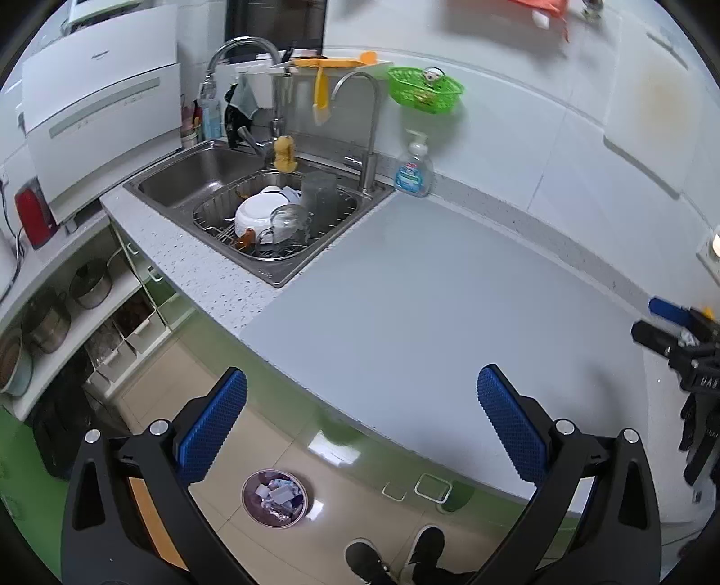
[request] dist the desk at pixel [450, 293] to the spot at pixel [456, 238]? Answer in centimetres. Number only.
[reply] 15.9
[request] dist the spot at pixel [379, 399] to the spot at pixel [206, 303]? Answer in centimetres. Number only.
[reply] 27.3
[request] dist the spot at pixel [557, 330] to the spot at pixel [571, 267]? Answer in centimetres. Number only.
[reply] 25.3
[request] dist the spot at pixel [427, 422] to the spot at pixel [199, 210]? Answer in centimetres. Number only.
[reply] 61.4
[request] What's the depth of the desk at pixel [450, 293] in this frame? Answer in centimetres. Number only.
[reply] 42.0
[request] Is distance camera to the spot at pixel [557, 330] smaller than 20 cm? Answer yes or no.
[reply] No
